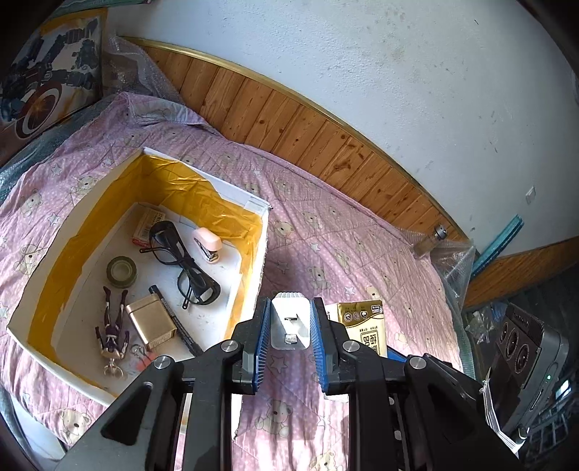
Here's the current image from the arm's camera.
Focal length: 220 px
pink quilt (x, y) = (x=361, y=232)
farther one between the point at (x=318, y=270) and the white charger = The point at (x=318, y=270)
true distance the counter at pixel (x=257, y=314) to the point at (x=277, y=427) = Not in this picture
